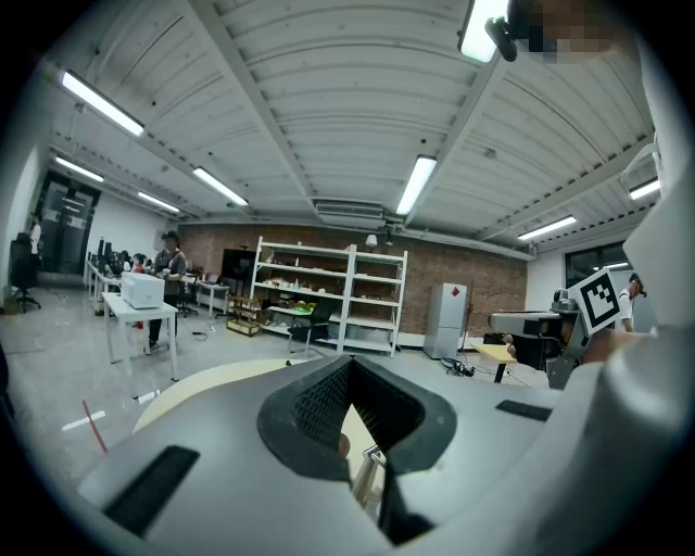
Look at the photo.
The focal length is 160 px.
> Order the surface at (490, 378) and the surface at (361, 137) by distance to the camera: which is closest?
The surface at (361, 137).
> Where along the depth axis is the surface at (356, 338), counting from the camera?
3.14 meters.
> Tell me the distance from the viewpoint to the surface at (219, 212).
3.77 meters.
> i need the depth for the surface at (223, 248)
3.85 meters.
> Give me the depth of the surface at (429, 274).
3.46 meters.
